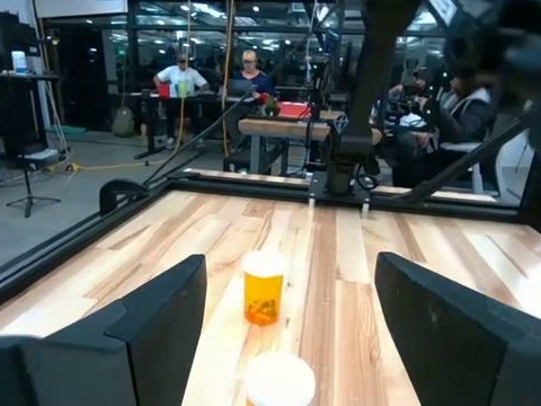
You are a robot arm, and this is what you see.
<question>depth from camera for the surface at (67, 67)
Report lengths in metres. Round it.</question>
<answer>approx. 4.17 m</answer>
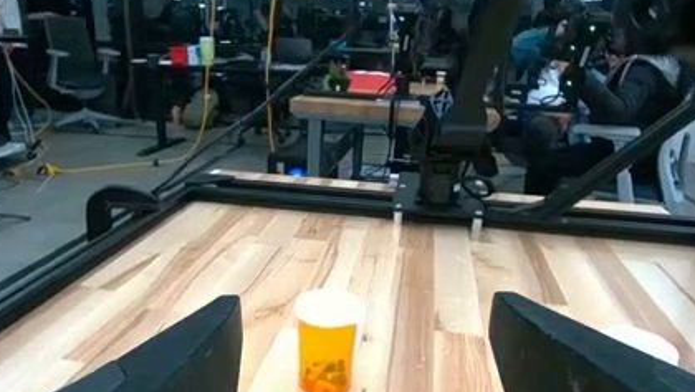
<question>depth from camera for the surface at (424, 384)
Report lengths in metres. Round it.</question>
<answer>approx. 0.40 m</answer>
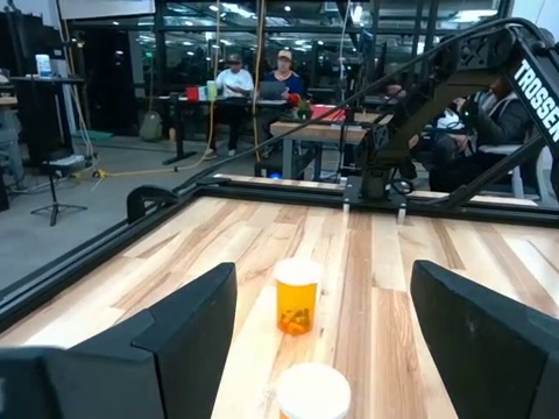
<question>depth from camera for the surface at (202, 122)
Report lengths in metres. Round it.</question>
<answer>approx. 4.17 m</answer>
